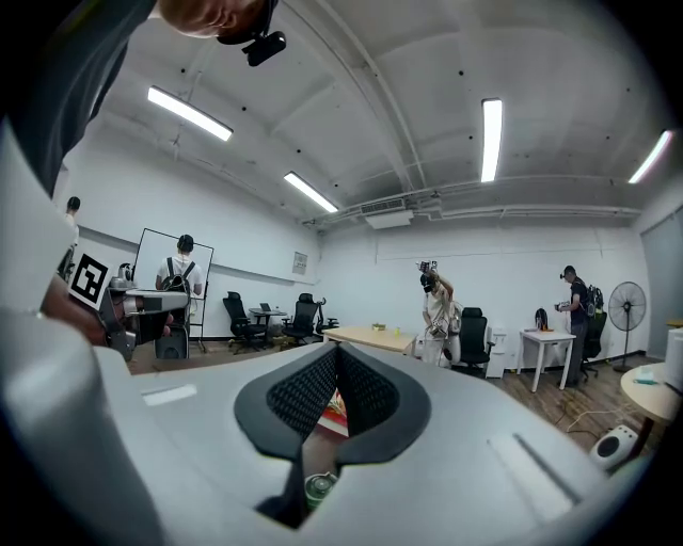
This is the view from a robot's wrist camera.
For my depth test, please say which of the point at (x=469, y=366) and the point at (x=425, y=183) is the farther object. The point at (x=425, y=183).
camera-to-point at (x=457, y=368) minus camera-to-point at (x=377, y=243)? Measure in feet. -5.5 ft.
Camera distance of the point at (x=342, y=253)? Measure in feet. 14.7 ft.
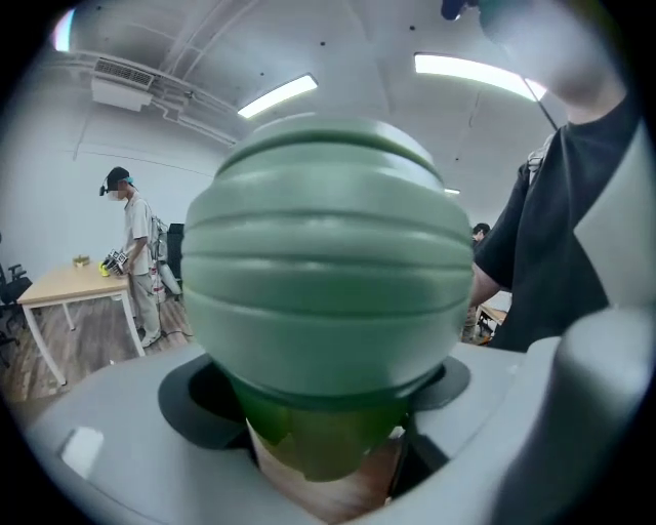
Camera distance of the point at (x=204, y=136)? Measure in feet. 6.8 ft.
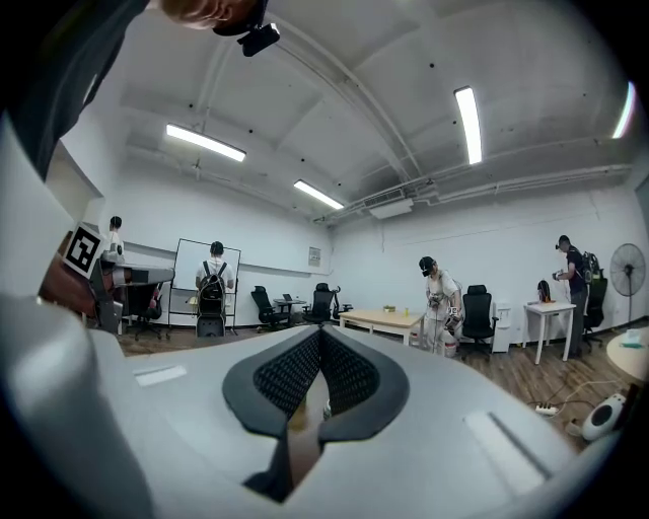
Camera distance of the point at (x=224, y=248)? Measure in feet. 9.4 ft.
